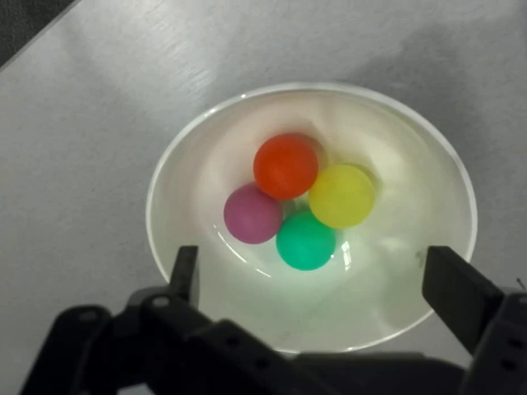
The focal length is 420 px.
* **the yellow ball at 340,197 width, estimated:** 0.038 m
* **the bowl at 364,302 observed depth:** 0.279 m
